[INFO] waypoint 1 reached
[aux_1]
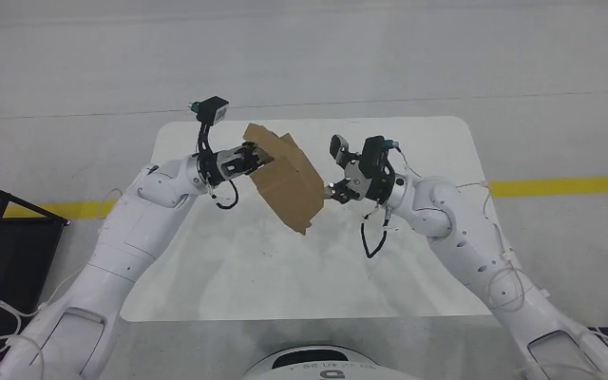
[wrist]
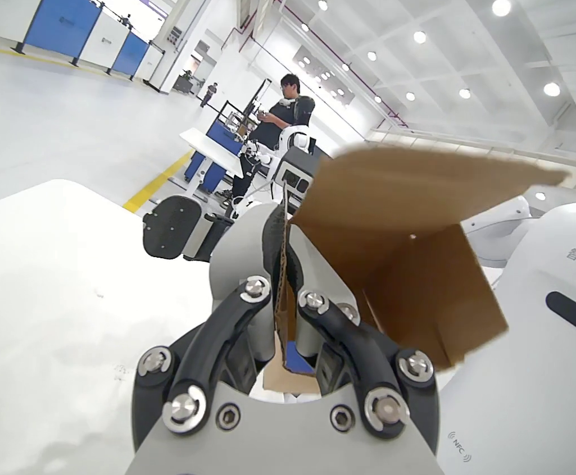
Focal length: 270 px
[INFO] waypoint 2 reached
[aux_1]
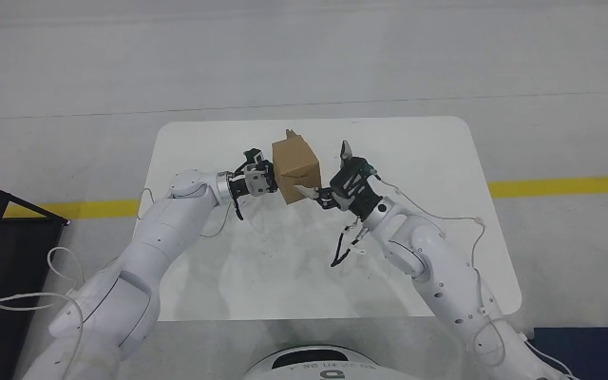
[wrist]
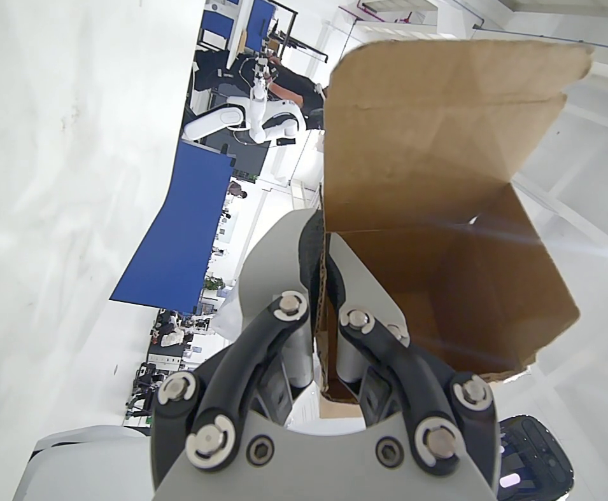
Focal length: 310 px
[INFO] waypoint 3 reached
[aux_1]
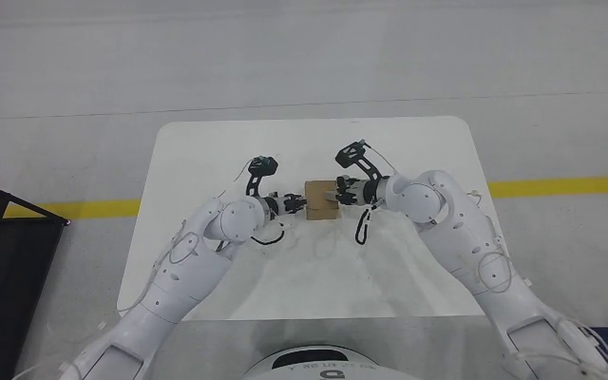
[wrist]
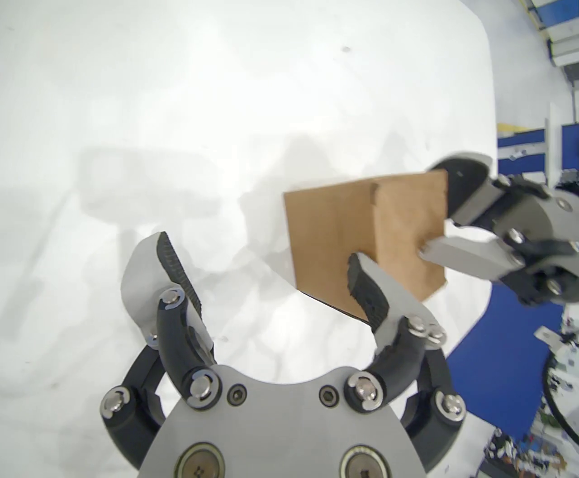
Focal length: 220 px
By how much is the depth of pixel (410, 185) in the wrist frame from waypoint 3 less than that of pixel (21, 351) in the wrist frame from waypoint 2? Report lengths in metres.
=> 0.11 metres.
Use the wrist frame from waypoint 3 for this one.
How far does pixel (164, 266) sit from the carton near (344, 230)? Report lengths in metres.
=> 0.09 metres.
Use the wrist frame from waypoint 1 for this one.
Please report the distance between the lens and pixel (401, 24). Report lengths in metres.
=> 4.36 metres.
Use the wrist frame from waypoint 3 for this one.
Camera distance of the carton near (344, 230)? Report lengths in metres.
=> 0.13 metres.
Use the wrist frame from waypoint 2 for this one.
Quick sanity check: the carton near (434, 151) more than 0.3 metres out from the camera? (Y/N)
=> N.
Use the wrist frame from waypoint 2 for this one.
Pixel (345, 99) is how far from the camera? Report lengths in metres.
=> 0.11 metres.
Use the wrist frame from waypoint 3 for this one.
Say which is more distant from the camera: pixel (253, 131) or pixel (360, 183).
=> Pixel (253, 131).
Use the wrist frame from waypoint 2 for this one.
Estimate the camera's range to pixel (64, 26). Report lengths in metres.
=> 0.17 metres.
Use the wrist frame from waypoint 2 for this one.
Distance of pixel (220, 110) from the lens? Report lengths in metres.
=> 2.42 metres.
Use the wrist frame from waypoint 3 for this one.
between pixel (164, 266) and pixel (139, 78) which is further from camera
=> Pixel (139, 78).
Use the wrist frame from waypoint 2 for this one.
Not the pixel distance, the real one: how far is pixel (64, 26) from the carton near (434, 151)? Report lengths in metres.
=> 0.22 metres.
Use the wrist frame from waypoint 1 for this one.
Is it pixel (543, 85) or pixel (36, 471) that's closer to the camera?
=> Pixel (36, 471).
